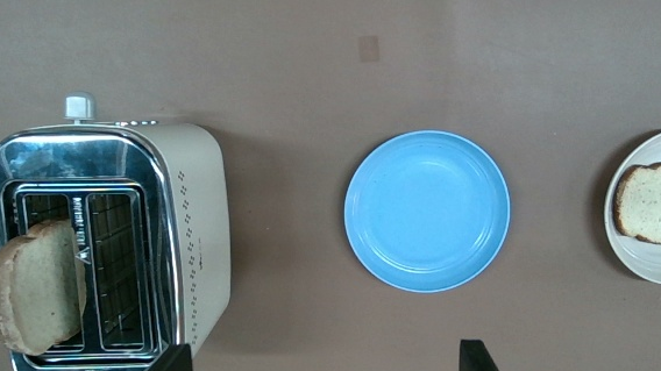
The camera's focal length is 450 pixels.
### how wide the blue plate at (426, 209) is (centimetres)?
~20.0 centimetres.

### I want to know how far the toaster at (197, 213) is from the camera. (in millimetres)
~432 millimetres.

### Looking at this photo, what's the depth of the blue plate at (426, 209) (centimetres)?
~55.3 centimetres.

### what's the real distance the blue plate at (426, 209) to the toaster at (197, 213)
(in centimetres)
~26.7 centimetres.

